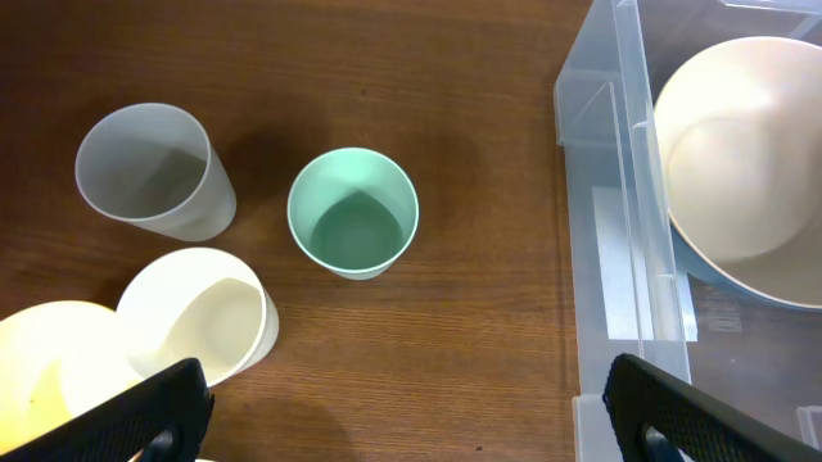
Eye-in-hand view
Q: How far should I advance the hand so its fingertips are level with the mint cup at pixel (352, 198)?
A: about 22.4 centimetres
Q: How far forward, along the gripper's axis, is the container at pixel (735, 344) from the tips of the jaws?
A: about 18.0 centimetres
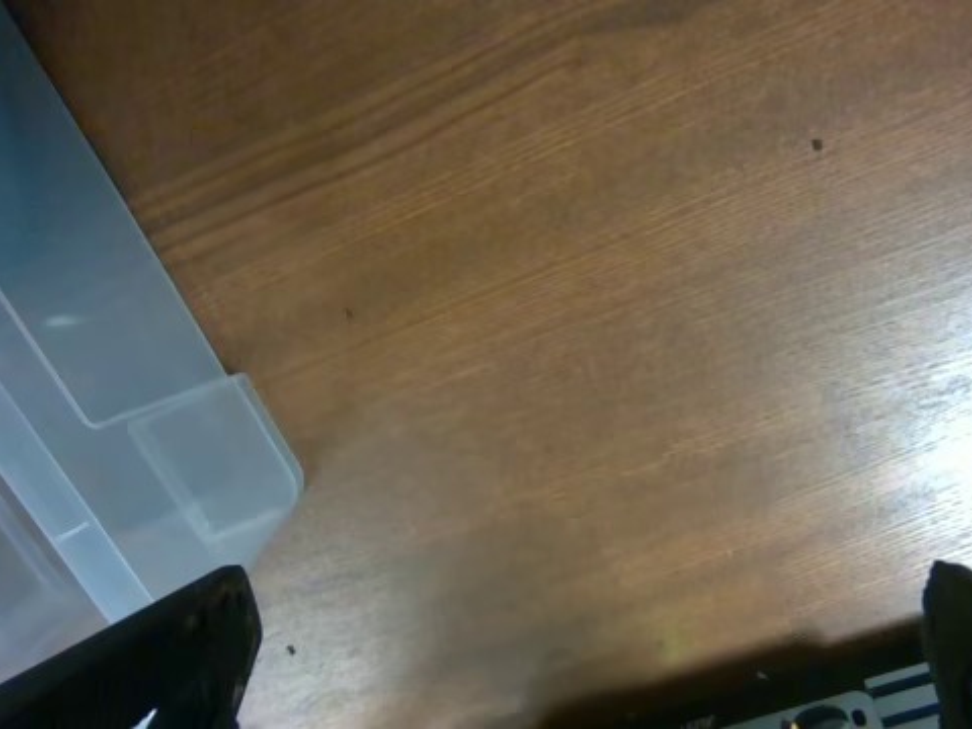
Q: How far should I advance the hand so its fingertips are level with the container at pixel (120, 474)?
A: about 17.2 centimetres
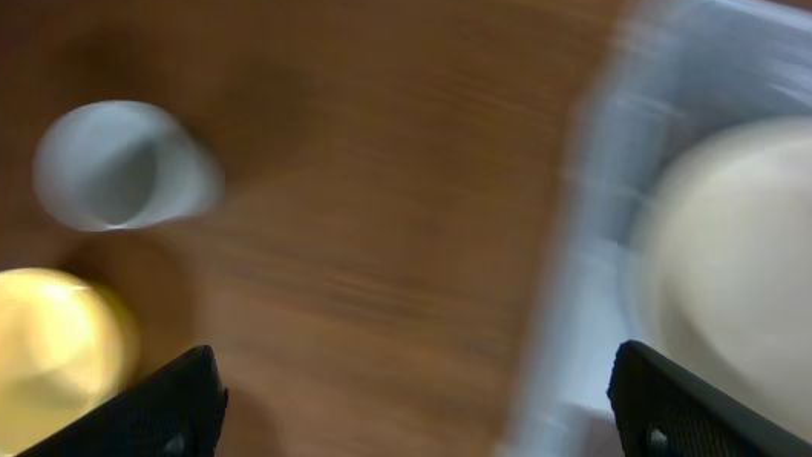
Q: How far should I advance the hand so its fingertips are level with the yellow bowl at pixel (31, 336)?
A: about 21.2 centimetres
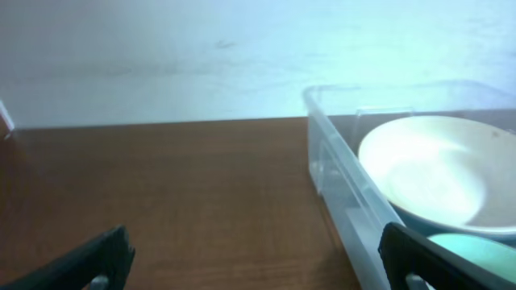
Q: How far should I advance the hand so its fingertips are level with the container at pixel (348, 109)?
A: about 34.0 centimetres
